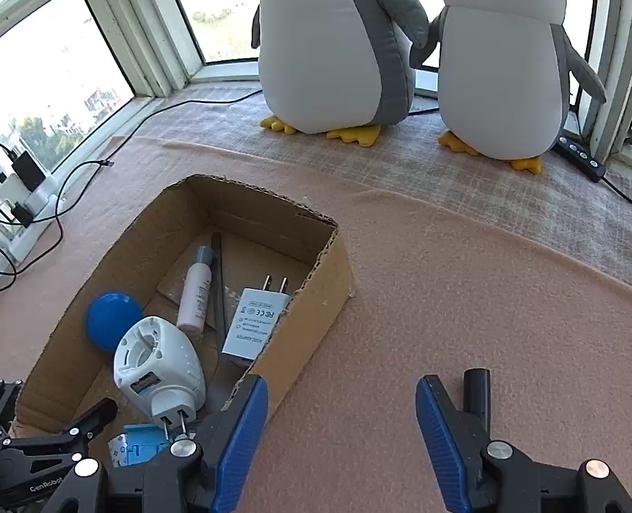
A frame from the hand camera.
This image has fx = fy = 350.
Operator: Has the black stick at pixel 477,395 got more than 11 inches of space between it and the camera?
Robot: Nope
Operator: what is distance of the spot at 134,111 to the camera
Answer in inches. Digits only.
Robot: 23.1
Operator: Tell me which of the spot at 415,9 and the spot at 523,467 is more distant from the lens.
Robot: spot at 415,9
Operator: Which sits in front relative to the camera, the spot at 422,147 or the spot at 84,502?
Robot: spot at 84,502
